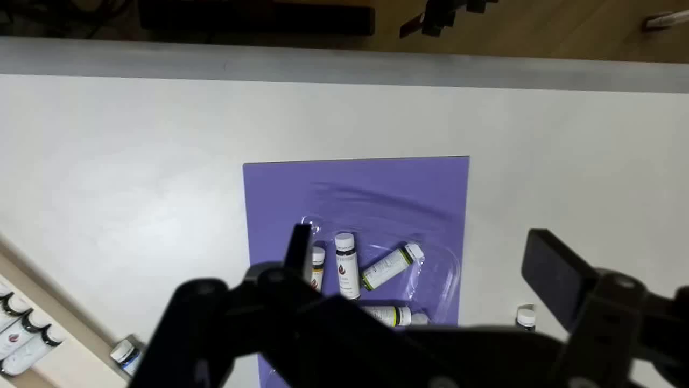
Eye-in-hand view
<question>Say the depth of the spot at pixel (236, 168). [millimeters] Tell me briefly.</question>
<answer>Looking through the camera, the spot at pixel (236, 168) is about 432 mm away.</answer>
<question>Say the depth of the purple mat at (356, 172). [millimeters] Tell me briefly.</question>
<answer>Looking through the camera, the purple mat at (356, 172) is about 450 mm away.</answer>
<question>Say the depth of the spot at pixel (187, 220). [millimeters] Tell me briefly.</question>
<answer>Looking through the camera, the spot at pixel (187, 220) is about 439 mm away.</answer>
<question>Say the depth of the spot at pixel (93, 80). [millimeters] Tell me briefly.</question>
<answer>Looking through the camera, the spot at pixel (93, 80) is about 392 mm away.</answer>
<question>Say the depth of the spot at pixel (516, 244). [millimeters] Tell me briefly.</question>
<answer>Looking through the camera, the spot at pixel (516, 244) is about 502 mm away.</answer>
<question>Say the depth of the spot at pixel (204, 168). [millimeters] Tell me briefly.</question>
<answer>Looking through the camera, the spot at pixel (204, 168) is about 427 mm away.</answer>
